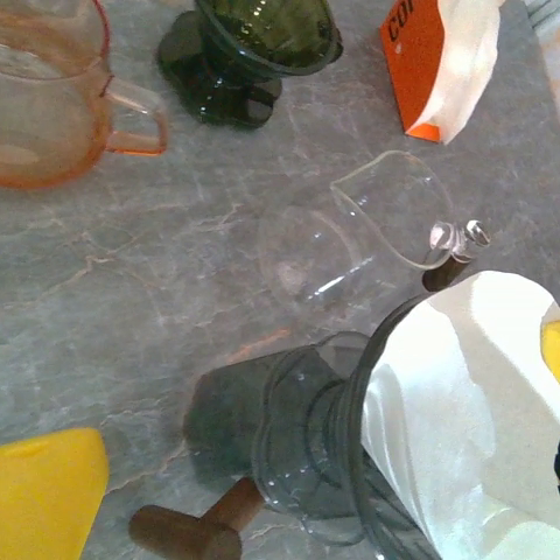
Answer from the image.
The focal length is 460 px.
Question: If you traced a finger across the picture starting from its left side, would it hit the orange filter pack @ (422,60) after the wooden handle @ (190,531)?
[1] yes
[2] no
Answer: [1] yes

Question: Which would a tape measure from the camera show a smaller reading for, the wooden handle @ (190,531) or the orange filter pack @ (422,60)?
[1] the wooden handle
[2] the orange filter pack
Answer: [1] the wooden handle

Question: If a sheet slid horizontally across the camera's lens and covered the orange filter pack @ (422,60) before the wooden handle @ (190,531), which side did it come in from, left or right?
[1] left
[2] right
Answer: [2] right

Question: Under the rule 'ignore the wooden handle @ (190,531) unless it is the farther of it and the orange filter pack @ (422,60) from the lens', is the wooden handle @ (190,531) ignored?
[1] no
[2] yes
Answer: [2] yes

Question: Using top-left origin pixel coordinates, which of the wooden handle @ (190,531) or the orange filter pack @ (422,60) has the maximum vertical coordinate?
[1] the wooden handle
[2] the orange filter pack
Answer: [1] the wooden handle

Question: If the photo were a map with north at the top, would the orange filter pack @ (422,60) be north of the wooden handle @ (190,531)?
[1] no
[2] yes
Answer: [2] yes

